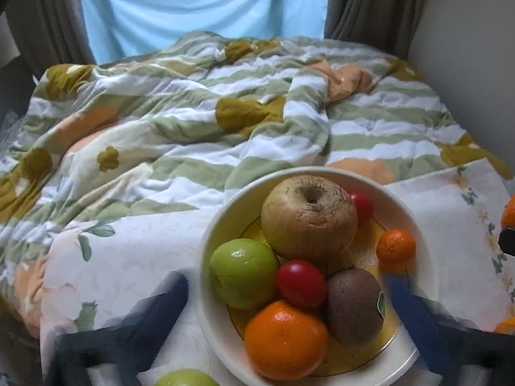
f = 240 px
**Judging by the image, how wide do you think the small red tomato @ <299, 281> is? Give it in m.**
0.028m

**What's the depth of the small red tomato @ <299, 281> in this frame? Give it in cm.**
14.4cm

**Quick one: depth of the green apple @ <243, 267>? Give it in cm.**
14.9cm

